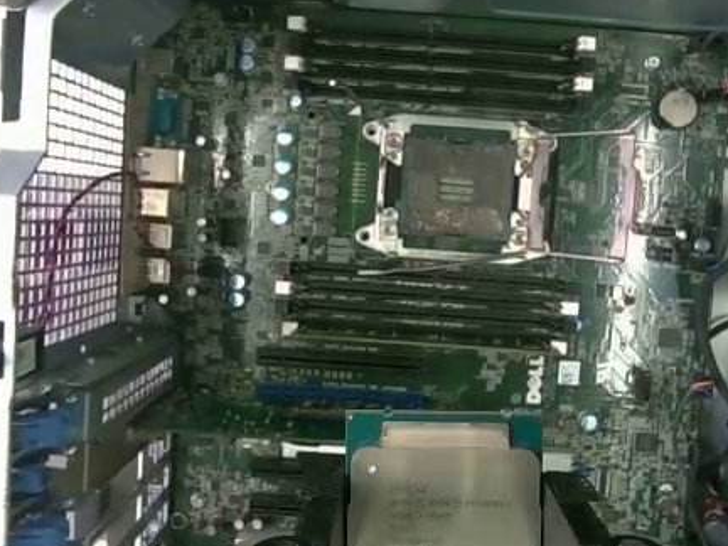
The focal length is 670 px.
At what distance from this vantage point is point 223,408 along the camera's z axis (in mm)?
333

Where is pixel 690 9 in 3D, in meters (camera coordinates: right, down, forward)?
(0.158, -0.128, 0.306)

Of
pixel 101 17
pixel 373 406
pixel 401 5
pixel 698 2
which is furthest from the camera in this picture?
pixel 373 406

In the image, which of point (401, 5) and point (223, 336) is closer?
point (401, 5)

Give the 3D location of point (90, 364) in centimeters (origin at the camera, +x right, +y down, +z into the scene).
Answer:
(-11.4, 3.8, 28.7)

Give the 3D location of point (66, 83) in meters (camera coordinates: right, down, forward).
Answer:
(-0.118, -0.076, 0.269)

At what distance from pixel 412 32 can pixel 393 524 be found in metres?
0.271

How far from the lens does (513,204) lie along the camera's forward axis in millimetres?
352

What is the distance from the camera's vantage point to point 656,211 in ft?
1.148

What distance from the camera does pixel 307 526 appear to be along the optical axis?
0.408 ft

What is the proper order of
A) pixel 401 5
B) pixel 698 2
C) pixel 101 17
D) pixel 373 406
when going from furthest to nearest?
pixel 373 406, pixel 401 5, pixel 698 2, pixel 101 17

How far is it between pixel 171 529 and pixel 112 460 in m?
0.113

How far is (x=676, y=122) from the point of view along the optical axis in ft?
1.112

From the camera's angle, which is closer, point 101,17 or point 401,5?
point 101,17

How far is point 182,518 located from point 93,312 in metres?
0.139

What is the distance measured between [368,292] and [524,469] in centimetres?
22.2

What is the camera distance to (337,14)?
34.9cm

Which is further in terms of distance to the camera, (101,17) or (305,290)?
(305,290)

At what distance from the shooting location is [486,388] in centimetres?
36.4

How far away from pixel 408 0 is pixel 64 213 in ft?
0.630

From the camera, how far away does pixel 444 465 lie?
14.6 cm

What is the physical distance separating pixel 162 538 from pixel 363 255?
187 mm

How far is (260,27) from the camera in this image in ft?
1.163
